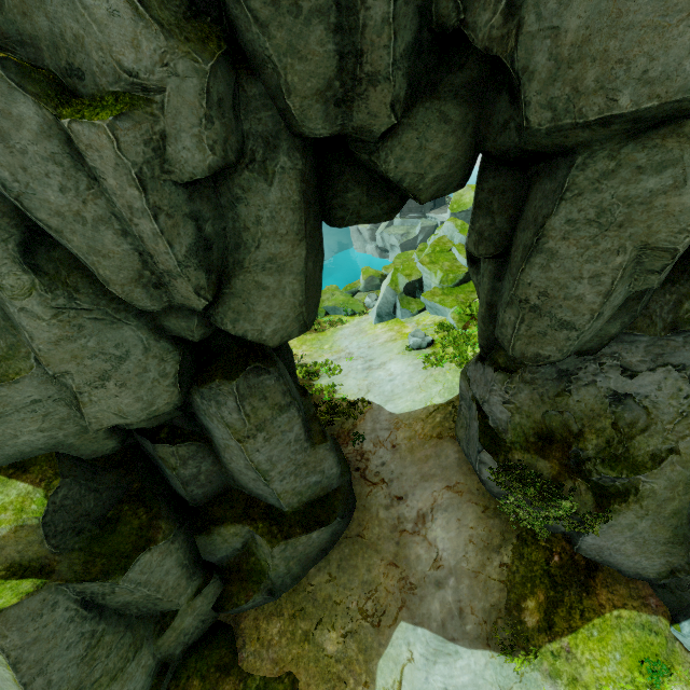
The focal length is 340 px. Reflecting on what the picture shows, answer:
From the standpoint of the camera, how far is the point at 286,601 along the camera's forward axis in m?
10.0

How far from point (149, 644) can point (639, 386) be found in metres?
12.8

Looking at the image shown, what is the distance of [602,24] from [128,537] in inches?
453

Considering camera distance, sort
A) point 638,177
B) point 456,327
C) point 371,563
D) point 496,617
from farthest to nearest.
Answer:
point 456,327 > point 371,563 > point 496,617 > point 638,177

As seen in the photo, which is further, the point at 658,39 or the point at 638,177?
the point at 638,177

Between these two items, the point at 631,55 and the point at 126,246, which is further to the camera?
the point at 126,246

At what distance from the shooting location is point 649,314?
6301 millimetres

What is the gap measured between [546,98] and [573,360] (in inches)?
209

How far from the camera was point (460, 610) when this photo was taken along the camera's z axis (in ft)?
30.4

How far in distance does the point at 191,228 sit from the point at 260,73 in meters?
2.12

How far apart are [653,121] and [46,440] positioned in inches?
428

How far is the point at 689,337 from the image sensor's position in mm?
6051

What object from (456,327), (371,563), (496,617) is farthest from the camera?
(456,327)

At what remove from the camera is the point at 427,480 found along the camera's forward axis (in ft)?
36.6

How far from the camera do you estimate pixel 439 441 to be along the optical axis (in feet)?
37.9

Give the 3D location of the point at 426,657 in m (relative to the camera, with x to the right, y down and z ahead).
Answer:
(2.09, 8.02, 8.87)

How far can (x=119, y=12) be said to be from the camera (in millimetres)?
3383

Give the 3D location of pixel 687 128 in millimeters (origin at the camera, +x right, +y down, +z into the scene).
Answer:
(3645, -2302, 3674)

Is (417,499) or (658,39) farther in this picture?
(417,499)

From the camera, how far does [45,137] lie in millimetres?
3850

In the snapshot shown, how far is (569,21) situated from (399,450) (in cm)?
1133

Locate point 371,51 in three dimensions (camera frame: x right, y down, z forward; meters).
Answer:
(0.29, -3.24, 3.80)

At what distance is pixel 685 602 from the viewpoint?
755 cm
